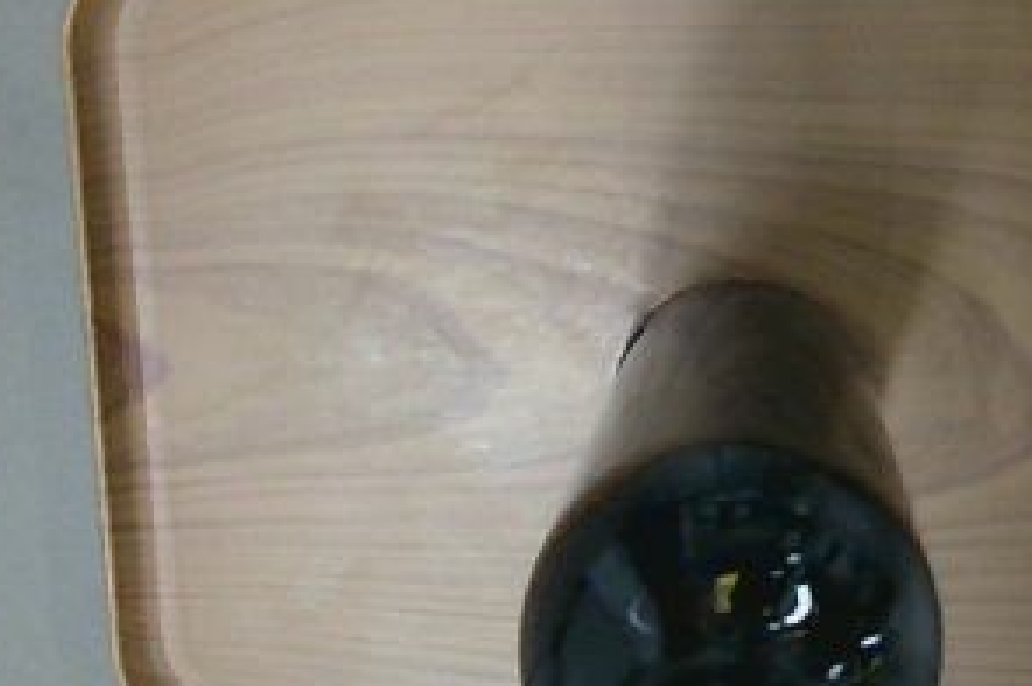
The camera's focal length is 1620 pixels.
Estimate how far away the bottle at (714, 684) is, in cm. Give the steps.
Real size ≈ 6.9 cm
Edges: (526, 684), (935, 684)
Size in the image = 935 - 526 = 409 px
Distance from the camera = focal length × real size / size in the image = 1620 × 6.9 / 409 = 27.3 cm
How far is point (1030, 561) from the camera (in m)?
0.434
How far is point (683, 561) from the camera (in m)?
0.258
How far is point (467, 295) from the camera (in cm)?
42.0
